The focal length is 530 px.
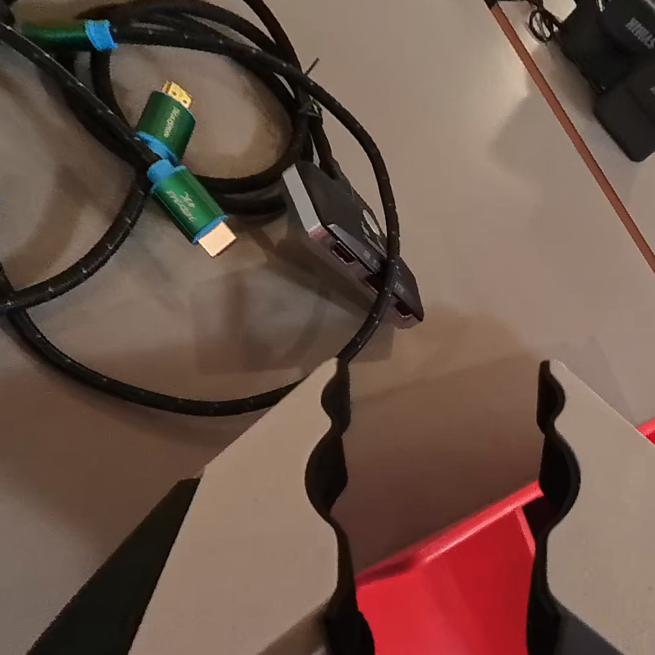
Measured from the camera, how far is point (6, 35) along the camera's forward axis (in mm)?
260

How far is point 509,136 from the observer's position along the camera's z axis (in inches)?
17.41

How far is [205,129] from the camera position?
1.035 feet

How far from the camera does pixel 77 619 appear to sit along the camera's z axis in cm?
7.4

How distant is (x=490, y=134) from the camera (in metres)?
0.430
